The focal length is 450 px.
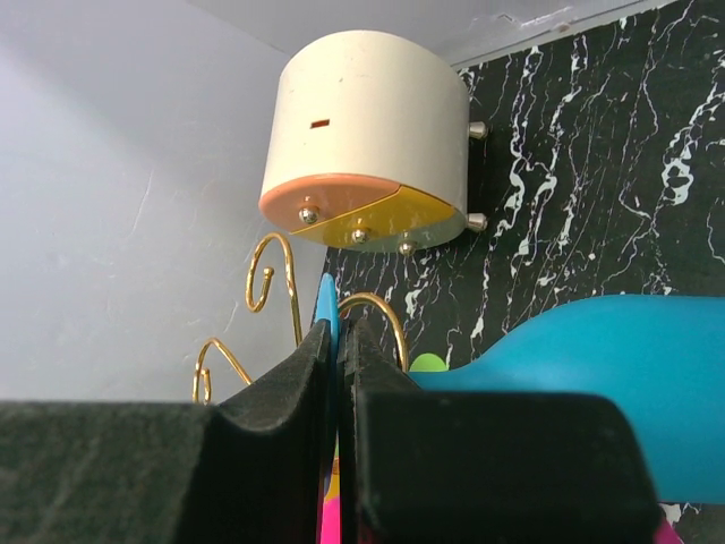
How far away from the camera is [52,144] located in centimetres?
60.7

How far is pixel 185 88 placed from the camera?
0.69 metres

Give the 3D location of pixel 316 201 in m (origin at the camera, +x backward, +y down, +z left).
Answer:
(-0.468, -0.079, 0.049)

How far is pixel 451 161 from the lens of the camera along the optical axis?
480 millimetres

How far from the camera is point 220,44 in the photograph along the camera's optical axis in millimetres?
714

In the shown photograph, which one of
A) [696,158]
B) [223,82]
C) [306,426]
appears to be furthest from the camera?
[223,82]

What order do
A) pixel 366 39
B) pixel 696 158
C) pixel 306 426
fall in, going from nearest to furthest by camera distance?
pixel 306 426, pixel 696 158, pixel 366 39

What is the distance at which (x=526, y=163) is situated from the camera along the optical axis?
0.53m

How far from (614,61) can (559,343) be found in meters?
0.45

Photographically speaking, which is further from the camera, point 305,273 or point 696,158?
point 305,273

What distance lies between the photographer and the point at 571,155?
483mm

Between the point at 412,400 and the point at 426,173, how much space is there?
1.408ft

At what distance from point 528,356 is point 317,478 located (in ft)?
0.26

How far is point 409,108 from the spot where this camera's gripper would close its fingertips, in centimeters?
35.5

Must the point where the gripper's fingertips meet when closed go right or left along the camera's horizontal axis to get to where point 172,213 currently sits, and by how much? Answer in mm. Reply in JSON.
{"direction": "left", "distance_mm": 297}

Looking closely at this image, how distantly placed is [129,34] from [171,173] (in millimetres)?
202

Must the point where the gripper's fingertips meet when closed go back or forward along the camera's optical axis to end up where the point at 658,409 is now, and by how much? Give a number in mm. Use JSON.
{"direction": "back", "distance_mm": 24}

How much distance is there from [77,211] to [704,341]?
728 millimetres

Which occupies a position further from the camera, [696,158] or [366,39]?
[366,39]

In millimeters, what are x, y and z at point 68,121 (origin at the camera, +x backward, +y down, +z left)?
(-614, -215, 411)

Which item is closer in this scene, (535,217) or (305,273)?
(535,217)

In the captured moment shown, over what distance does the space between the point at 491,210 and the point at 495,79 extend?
18.2 centimetres

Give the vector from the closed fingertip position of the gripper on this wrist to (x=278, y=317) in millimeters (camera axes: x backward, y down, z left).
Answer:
(-696, 62, 153)

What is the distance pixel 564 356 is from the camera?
0.14m

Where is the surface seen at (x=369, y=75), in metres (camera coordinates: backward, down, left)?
(-0.443, -0.200, -0.006)

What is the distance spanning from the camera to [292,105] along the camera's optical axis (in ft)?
1.55

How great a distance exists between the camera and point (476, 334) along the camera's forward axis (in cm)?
54.0
